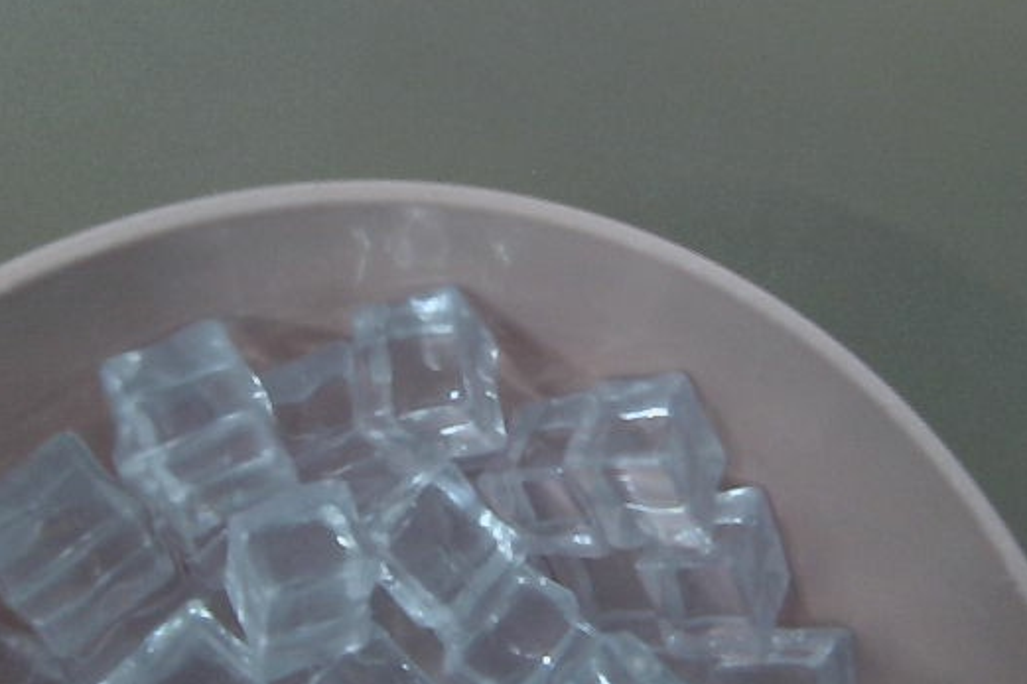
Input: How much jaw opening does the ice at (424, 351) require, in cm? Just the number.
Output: 2.5
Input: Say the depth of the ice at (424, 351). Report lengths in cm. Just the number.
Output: 16.3
